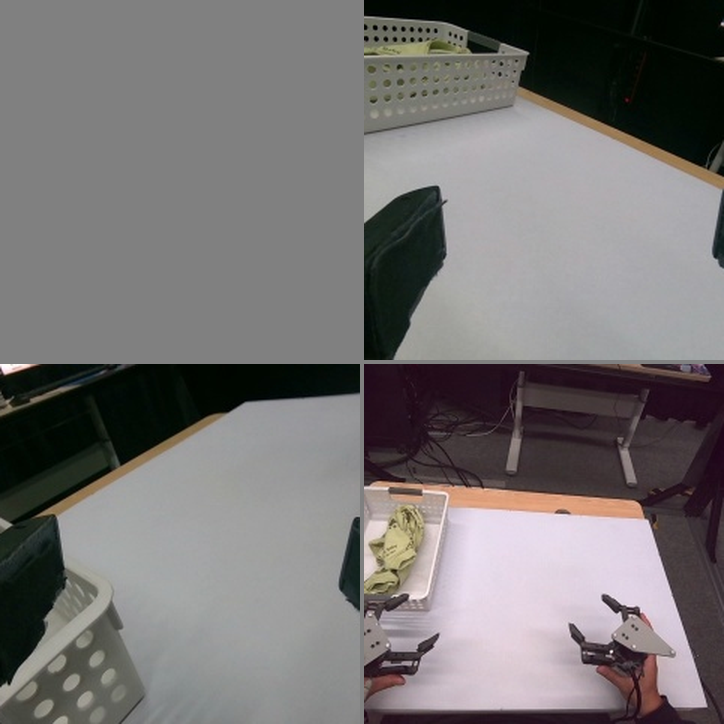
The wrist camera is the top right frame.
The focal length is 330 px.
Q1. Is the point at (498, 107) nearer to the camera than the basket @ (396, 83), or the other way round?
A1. basket @ (396, 83)

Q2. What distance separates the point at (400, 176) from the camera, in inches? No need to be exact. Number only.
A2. 12

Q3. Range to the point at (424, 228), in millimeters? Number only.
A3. 80

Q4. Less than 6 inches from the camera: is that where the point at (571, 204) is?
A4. no

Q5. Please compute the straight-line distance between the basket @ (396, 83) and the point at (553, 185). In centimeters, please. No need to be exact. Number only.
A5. 20

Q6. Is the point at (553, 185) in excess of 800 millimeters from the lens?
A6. no

